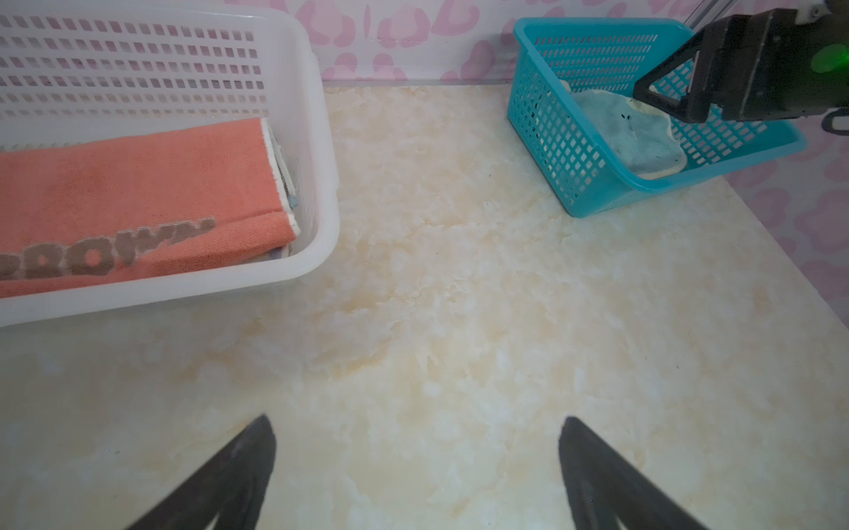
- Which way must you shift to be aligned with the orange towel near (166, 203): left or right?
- Left
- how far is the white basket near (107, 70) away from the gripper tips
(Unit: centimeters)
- 38.6 cm
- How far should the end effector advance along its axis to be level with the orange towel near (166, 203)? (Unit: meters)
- 0.176 m
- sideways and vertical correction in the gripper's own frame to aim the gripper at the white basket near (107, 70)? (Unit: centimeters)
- Left 27.0 cm; up 11.4 cm
